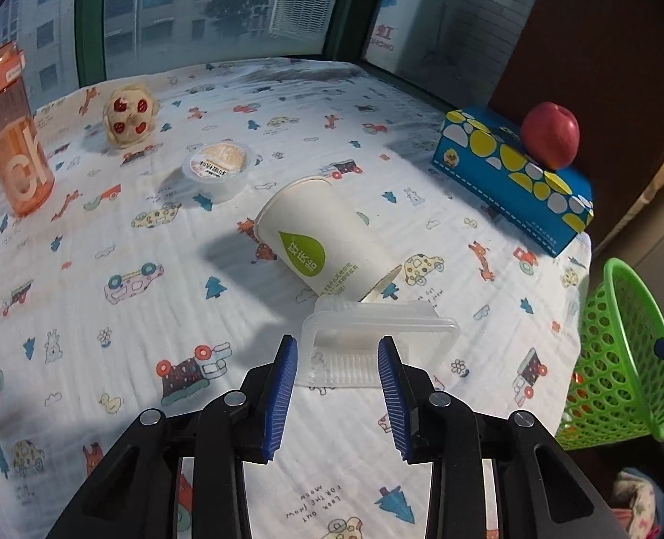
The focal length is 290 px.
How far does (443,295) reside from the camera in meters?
0.230

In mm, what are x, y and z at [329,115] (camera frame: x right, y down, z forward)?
(-5, -241, 404)

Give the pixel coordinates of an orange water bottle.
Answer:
(10, 138)

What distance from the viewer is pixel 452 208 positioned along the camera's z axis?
0.310 metres

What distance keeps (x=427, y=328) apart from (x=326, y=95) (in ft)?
1.560

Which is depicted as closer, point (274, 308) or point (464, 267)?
point (274, 308)

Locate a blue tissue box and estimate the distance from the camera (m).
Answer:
(514, 175), 0.279 m

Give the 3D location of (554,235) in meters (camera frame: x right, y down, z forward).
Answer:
(0.277, -0.043, 0.279)

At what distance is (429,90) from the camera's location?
0.585 meters

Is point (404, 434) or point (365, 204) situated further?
point (365, 204)

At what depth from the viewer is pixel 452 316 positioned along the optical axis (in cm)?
21.8

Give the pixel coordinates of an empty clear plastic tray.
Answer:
(374, 338)

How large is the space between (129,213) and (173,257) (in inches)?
3.20

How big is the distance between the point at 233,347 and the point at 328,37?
0.791 metres

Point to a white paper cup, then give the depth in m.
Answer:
(324, 236), 0.171 m

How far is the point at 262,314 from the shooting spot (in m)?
0.193

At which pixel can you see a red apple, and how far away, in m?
(551, 133), 0.227 m

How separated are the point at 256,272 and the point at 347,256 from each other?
0.081 meters

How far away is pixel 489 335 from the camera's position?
210mm

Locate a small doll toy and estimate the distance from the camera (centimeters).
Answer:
[128,117], 24.4 centimeters

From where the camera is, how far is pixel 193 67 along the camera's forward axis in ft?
1.389

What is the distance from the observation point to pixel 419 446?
61 millimetres
